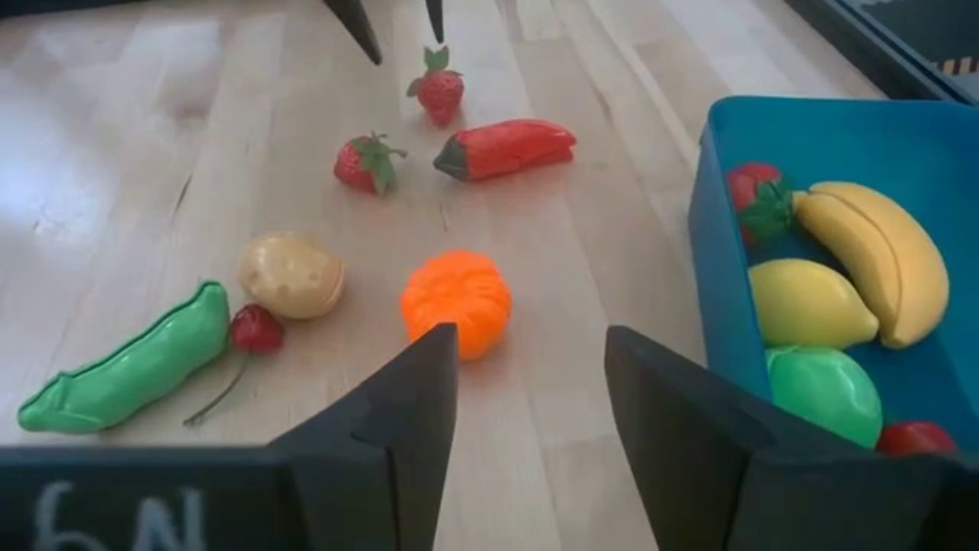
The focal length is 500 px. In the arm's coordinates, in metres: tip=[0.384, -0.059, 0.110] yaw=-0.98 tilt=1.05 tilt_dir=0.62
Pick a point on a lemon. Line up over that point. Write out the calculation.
Lemon: at (814, 314)
Going straight down, the gripper lands at: (530, 504)
Offset right in the picture ~ 0.120 m
Offset up in the picture ~ 0.060 m
Picture right, in the arm's axes = (cos(yaw), sin(yaw)) = (cos(-0.98), sin(-0.98)) = (0.557, -0.830)
Picture up, in the arm's axes = (-sin(yaw), cos(yaw)) = (0.830, 0.557)
Move = offset right * picture right + offset up * picture up = 0.120 * (0.557, -0.830) + 0.060 * (0.830, 0.557) = (0.117, -0.066) m
Target = tip + move = (0.384, -0.059) + (0.117, -0.066) = (0.501, -0.125) m
Distance to move = sqrt(0.117**2 + (-0.066)**2) = 0.134 m
Lined up before moving (within 0.02 m)? 0.134 >= 0.02, so no
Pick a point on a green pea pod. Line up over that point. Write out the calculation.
Green pea pod: at (89, 398)
Going straight down, the gripper lands at: (530, 504)
Offset right in the picture ~ -0.188 m
Offset up in the picture ~ 0.037 m
Picture right, in the arm's axes = (cos(yaw), sin(yaw)) = (cos(-0.98), sin(-0.98)) = (0.557, -0.830)
Picture up, in the arm's axes = (-sin(yaw), cos(yaw)) = (0.830, 0.557)
Move = offset right * picture right + offset up * picture up = -0.188 * (0.557, -0.830) + 0.037 * (0.830, 0.557) = (-0.074, 0.177) m
Target = tip + move = (0.384, -0.059) + (-0.074, 0.177) = (0.310, 0.118) m
Distance to move = sqrt((-0.074)**2 + 0.177**2) = 0.192 m
Lined up before moving (within 0.02 m)? 0.192 >= 0.02, so no
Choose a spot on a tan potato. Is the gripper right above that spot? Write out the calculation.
Tan potato: at (291, 274)
Going straight down, the gripper lands at: (530, 504)
Offset right in the picture ~ -0.109 m
Offset up in the picture ~ 0.094 m
Picture right, in the arm's axes = (cos(yaw), sin(yaw)) = (cos(-0.98), sin(-0.98)) = (0.557, -0.830)
Picture up, in the arm's axes = (-sin(yaw), cos(yaw)) = (0.830, 0.557)
Move = offset right * picture right + offset up * picture up = -0.109 * (0.557, -0.830) + 0.094 * (0.830, 0.557) = (0.017, 0.143) m
Target = tip + move = (0.384, -0.059) + (0.017, 0.143) = (0.401, 0.084) m
Distance to move = sqrt(0.017**2 + 0.143**2) = 0.144 m
Lined up (within 0.02 m)? 0.144 >= 0.02, so no
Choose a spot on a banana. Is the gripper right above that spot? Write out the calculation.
Banana: at (884, 250)
Going straight down, the gripper lands at: (530, 504)
Offset right in the picture ~ 0.170 m
Offset up in the picture ~ 0.098 m
Picture right, in the arm's axes = (cos(yaw), sin(yaw)) = (cos(-0.98), sin(-0.98)) = (0.557, -0.830)
Picture up, in the arm's axes = (-sin(yaw), cos(yaw)) = (0.830, 0.557)
Move = offset right * picture right + offset up * picture up = 0.170 * (0.557, -0.830) + 0.098 * (0.830, 0.557) = (0.176, -0.087) m
Target = tip + move = (0.384, -0.059) + (0.176, -0.087) = (0.560, -0.146) m
Distance to move = sqrt(0.176**2 + (-0.087)**2) = 0.196 m
Lined up (within 0.02 m)? 0.196 >= 0.02, so no
